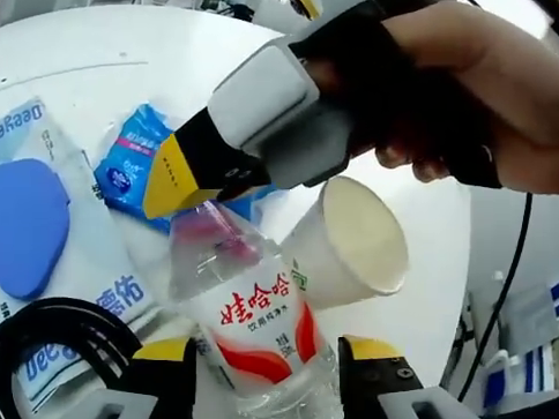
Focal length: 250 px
Prompt: What's the camera's distance to pixel [228, 359]? Give it in inches. Tell me briefly.
Response: Roughly 3.6 in.

Prompt: Not the pixel distance, the real one: how far is pixel [156, 307] from pixel [205, 327]? Give it in inches. Tell me briefly.
Response: Looks like 2.0 in.

Prompt: Determine the distance from pixel [228, 359] to pixel [159, 43]. Give it in inches. Tell me briefly.
Response: 18.9 in or so.

Prompt: Is pixel [156, 307] further back in the scene than pixel [159, 43]? Answer yes or no.
Response: No.

Prompt: If I'm looking through this camera, how far away is pixel [141, 329]? Give it in inches. Tell me briefly.
Response: Maybe 4.3 in.

Prompt: pixel [205, 327] or pixel [153, 278] nearer to camera
Tell me briefly.
Response: Should be pixel [205, 327].

Prompt: is pixel [288, 195] closer than 4 in to the camera
Answer yes or no.
Response: No.

Prompt: How far are pixel [288, 195] and pixel [153, 278] from each other? Give it in inches. Tell me briefly.
Response: Roughly 5.6 in in a straight line.

